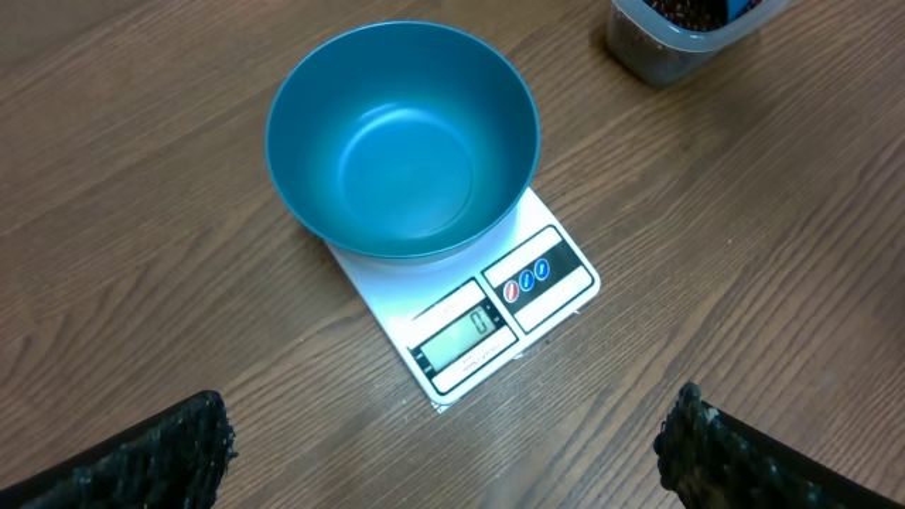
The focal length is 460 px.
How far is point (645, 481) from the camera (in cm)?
30.9
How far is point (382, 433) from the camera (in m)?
0.315
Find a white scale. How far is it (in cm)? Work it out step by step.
Pixel: (467, 306)
Opposite edges: (385, 329), (552, 214)
Span in pixels = sqrt((552 - 385)^2 + (329 - 214)^2) = 203 px
Physical span: about 15.1 cm
Distance = focal length * physical span / span in pixels = 460 * 15.1 / 203 = 34.2 cm
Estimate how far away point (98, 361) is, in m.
0.327
